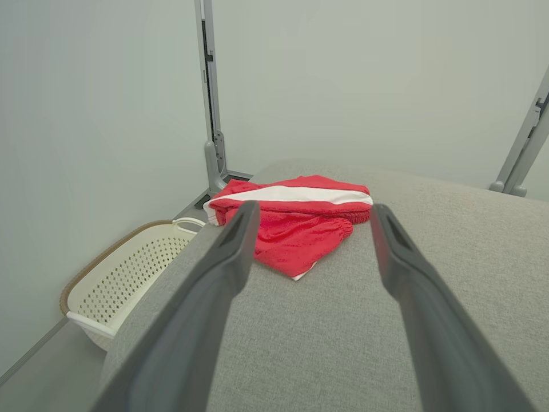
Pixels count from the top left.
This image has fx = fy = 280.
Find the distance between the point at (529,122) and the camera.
Approx. 696 millimeters.
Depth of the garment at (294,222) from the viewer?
Approx. 380 millimeters.
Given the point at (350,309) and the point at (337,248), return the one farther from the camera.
The point at (337,248).
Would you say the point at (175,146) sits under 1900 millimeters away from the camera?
Yes.
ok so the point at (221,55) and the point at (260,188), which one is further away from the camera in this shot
The point at (221,55).
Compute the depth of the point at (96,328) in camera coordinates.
Approx. 498 millimeters.
